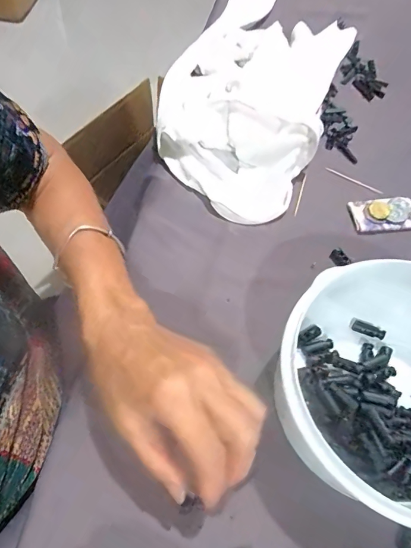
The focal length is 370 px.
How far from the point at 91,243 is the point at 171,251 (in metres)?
0.085

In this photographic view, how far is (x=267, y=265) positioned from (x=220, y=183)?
98 mm

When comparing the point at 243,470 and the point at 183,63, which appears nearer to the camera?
the point at 243,470

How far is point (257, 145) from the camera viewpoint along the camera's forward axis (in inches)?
15.57

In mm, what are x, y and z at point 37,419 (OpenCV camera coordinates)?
(-157, 136, 320)

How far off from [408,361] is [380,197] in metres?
0.166

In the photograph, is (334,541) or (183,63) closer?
(334,541)

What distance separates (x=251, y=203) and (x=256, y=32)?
0.753ft

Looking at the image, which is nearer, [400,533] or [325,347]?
[400,533]

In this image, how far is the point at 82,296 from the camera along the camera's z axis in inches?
9.76

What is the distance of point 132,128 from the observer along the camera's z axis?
841mm

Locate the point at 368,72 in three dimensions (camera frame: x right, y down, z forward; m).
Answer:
(0.190, -0.233, 0.489)

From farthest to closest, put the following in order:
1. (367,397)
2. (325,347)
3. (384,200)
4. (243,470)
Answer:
(384,200)
(325,347)
(367,397)
(243,470)

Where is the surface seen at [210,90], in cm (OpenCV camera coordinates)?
(0.3, -18.5, 41.1)

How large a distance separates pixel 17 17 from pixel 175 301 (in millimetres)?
1619

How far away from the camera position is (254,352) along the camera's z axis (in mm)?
312

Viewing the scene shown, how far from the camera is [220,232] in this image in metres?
0.364

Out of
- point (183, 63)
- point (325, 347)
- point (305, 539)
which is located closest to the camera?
point (305, 539)

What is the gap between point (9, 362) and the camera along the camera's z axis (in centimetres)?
28.0

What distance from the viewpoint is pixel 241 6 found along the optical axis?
0.582 meters

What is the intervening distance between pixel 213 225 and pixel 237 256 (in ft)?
0.130

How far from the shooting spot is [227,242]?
36.0cm

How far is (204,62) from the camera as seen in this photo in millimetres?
460
